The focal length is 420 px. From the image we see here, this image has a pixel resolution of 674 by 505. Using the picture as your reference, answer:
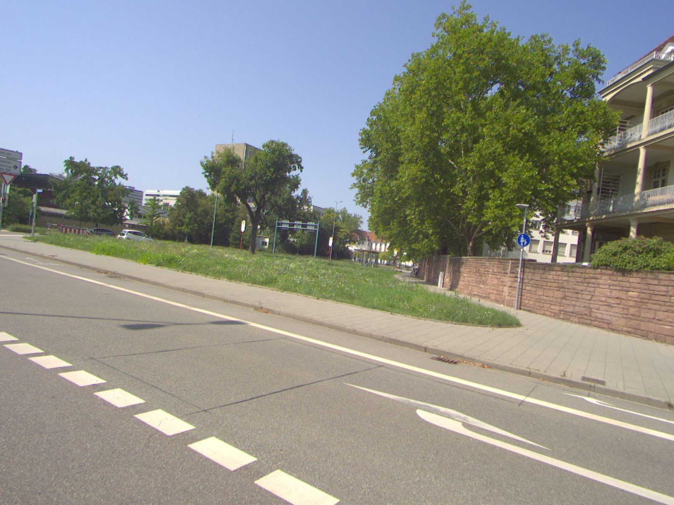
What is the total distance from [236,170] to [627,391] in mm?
35633

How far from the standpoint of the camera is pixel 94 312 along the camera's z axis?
311 inches

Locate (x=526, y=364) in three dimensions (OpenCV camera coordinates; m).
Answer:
(3.59, 2.04, 7.72)

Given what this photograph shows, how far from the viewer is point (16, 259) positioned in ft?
53.3

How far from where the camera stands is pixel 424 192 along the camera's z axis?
25.9 meters

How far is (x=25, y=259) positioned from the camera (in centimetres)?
1643

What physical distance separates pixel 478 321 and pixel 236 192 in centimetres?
2969

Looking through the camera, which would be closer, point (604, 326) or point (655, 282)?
point (655, 282)

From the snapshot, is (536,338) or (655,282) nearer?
(536,338)

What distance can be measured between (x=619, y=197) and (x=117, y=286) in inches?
1169

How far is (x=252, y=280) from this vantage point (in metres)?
15.6

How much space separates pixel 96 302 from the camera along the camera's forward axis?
910 centimetres

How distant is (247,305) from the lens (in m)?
11.4

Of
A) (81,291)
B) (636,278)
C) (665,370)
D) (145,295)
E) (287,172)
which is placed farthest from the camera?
(287,172)

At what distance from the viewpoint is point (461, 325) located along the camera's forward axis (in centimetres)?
1151

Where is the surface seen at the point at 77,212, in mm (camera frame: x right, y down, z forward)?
(-39386, -5837, 64490)

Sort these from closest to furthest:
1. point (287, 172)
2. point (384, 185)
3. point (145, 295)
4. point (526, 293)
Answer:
point (145, 295) → point (526, 293) → point (384, 185) → point (287, 172)

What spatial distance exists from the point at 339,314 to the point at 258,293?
3.66 m

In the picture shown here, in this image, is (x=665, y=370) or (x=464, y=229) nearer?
(x=665, y=370)

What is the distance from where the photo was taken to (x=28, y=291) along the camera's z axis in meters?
9.28

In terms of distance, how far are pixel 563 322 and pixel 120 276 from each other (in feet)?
53.9

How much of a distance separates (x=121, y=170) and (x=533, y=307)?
70.5 m

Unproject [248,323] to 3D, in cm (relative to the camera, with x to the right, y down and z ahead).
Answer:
(-188, 146, 888)
